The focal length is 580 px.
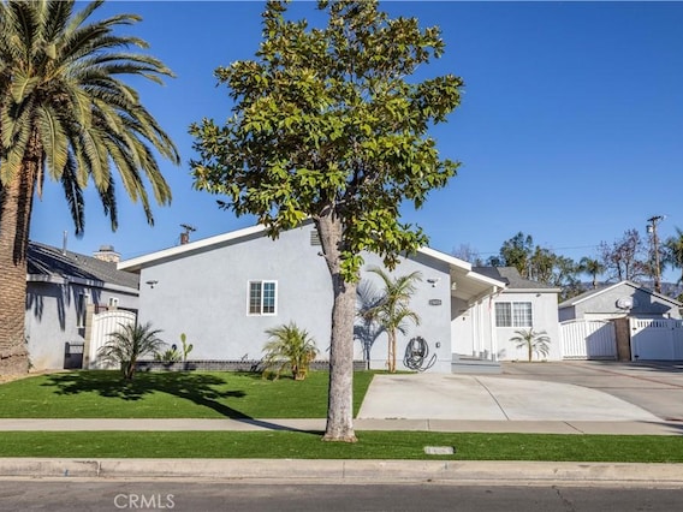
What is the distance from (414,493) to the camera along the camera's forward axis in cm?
640

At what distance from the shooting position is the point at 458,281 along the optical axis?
20209 mm

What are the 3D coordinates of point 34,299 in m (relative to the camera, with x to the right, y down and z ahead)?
(-9.76, 1.39, 18.53)

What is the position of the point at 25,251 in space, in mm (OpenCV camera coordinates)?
(-8710, -117, 16103)

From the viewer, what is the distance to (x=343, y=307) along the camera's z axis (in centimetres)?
859

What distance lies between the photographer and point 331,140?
810 cm

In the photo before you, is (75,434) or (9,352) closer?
(75,434)

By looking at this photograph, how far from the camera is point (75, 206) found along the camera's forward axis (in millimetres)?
18633

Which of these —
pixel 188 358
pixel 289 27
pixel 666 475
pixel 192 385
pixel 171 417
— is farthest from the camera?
pixel 188 358

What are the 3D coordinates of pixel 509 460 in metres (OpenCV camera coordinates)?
(2.08, 2.54, 7.19)

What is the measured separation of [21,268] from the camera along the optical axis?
15813 millimetres

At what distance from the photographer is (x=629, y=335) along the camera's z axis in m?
26.0

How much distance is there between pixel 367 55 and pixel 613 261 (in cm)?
4493

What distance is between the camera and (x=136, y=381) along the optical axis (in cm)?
1556

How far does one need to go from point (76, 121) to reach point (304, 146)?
10.1m

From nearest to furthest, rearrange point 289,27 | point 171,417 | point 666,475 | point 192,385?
point 666,475 < point 289,27 < point 171,417 < point 192,385

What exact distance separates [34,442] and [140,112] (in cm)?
1017

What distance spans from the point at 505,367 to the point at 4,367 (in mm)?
16809

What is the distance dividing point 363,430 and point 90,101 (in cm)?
1116

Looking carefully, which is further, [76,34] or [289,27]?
[76,34]

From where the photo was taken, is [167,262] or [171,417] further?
[167,262]

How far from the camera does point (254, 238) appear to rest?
61.6 ft

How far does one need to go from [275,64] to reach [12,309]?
36.6ft
